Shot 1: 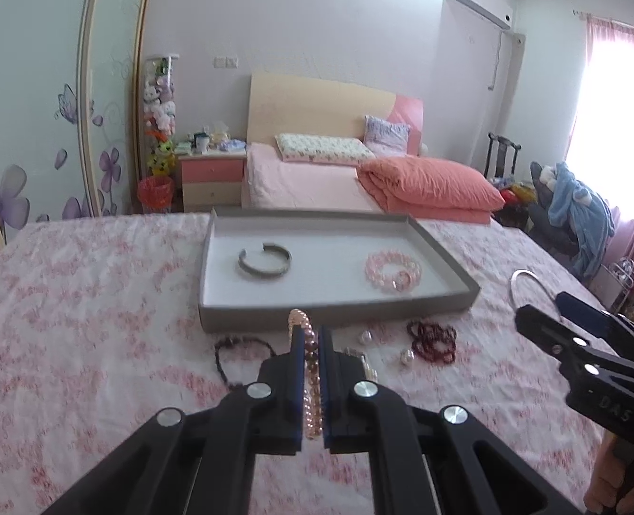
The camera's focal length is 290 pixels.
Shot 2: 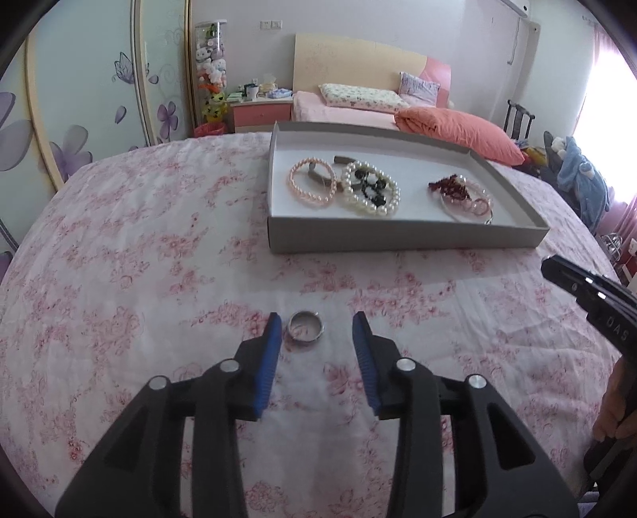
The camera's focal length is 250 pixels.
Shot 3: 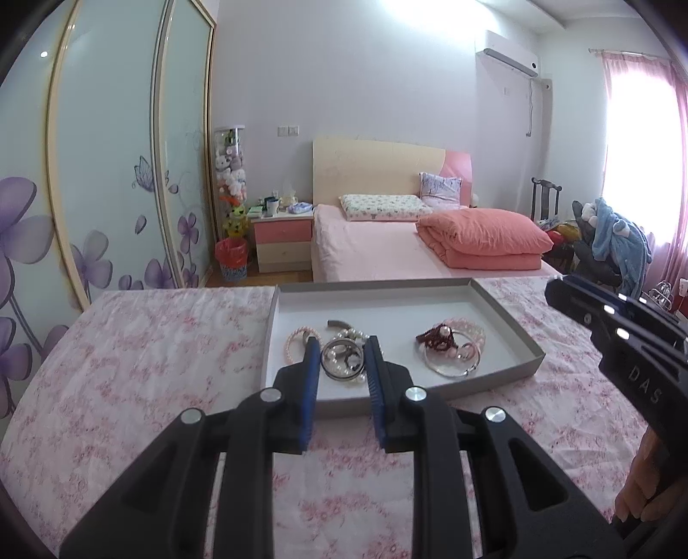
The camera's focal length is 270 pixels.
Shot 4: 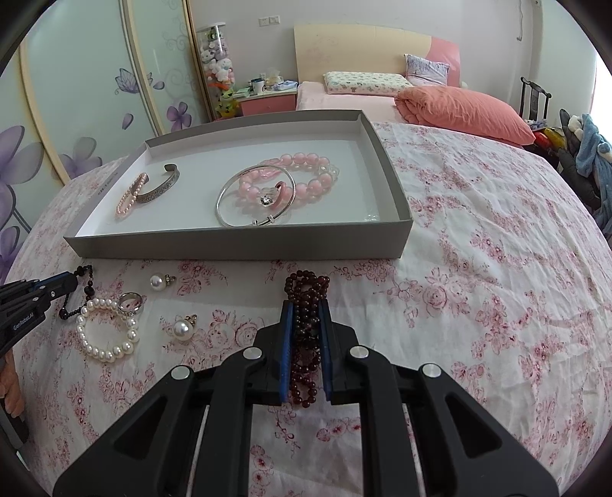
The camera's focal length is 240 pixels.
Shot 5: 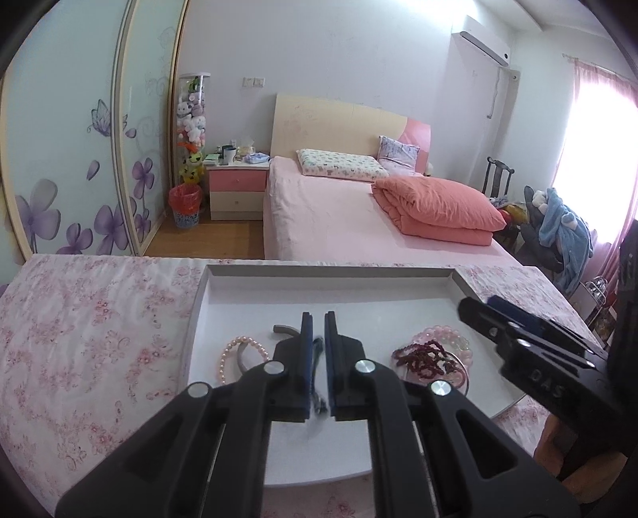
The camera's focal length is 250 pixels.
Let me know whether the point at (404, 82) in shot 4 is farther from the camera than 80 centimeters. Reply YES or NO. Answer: YES.
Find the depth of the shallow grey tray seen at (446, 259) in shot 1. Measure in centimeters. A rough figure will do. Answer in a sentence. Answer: Its depth is about 40 centimeters.
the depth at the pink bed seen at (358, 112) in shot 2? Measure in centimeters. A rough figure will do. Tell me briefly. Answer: Maybe 141 centimeters.
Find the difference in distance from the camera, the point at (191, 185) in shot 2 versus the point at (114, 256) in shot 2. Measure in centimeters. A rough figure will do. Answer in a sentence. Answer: The gap is 7 centimeters.
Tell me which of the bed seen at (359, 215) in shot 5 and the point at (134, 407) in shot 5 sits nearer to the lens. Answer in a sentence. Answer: The point at (134, 407) in shot 5 is closer.
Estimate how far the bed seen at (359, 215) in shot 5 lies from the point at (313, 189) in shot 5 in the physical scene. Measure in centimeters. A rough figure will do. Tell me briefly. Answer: Looks like 36 centimeters.
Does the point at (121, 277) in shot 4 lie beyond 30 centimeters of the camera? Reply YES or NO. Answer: NO.
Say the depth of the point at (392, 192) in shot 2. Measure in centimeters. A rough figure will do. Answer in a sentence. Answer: The camera is 24 centimeters from the point at (392, 192) in shot 2.
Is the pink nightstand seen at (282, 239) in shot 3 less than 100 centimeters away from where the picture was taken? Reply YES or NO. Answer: NO.
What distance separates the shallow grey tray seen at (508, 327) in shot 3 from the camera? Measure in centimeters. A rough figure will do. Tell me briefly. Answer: Roughly 32 centimeters from the viewpoint.
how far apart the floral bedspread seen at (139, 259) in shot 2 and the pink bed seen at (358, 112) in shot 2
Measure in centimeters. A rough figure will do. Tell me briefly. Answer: Looks like 165 centimeters.
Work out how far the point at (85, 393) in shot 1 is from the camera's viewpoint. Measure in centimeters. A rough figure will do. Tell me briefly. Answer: About 17 centimeters from the camera.
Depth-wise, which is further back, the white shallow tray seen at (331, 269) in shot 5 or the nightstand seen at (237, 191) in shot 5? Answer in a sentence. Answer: It's the nightstand.
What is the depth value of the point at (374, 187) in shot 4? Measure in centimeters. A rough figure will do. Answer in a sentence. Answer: The depth is 19 centimeters.
